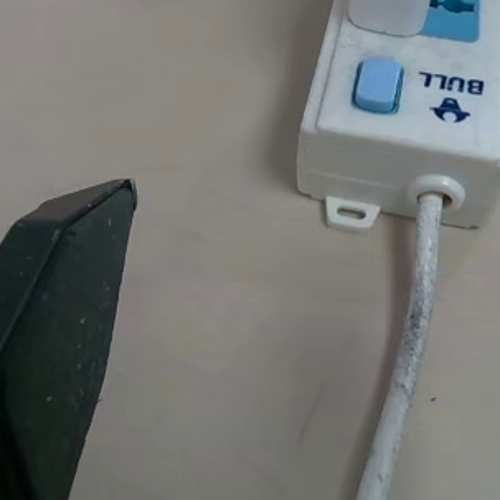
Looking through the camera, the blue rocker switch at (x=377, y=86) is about 18 centimeters away.
